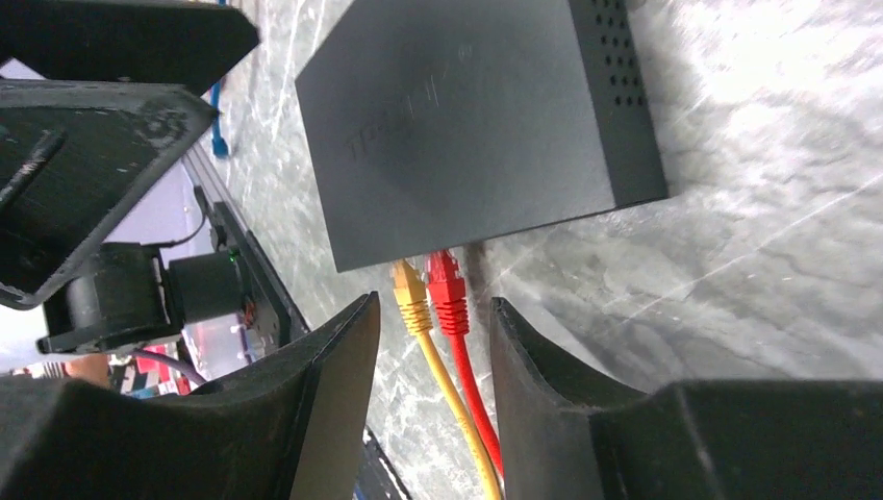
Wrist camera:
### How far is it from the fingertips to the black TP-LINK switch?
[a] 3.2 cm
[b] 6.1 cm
[b] 6.1 cm

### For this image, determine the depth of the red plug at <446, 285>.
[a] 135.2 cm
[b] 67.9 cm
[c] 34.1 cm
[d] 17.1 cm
[d] 17.1 cm

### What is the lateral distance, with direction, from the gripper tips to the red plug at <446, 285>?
right: 0.4 cm

